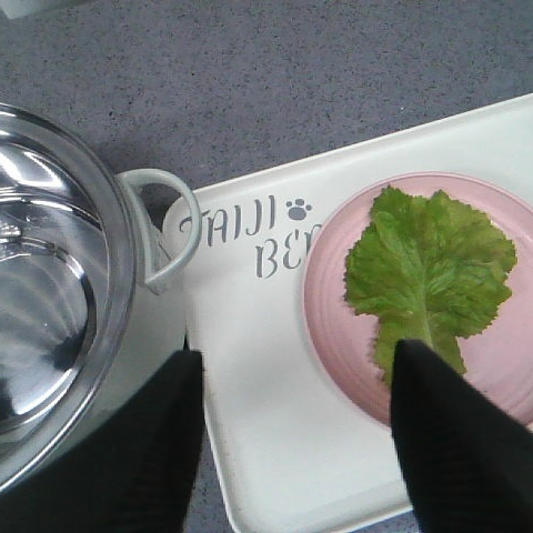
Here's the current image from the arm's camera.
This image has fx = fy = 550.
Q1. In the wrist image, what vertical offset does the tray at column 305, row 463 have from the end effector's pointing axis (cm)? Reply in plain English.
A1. Shift 19.8 cm down to line up.

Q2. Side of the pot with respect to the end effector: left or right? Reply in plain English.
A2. The answer is left.

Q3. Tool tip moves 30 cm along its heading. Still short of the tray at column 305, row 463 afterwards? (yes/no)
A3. No

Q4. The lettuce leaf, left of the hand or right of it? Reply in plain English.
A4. Pretty sure it's right.

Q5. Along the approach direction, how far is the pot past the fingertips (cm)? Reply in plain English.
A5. 24.3 cm from the fingertips.

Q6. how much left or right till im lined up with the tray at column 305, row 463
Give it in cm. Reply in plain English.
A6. 1.1 cm right or so.

